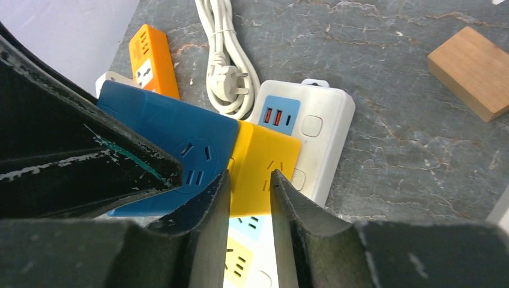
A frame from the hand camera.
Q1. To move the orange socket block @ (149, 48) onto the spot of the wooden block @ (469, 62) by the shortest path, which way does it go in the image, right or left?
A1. right

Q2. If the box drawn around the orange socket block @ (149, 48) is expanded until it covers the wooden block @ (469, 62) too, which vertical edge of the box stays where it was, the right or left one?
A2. left

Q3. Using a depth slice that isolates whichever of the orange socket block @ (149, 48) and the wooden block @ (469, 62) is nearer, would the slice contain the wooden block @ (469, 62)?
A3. yes

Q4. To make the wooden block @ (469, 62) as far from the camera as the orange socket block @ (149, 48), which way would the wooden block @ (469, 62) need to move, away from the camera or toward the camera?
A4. away from the camera

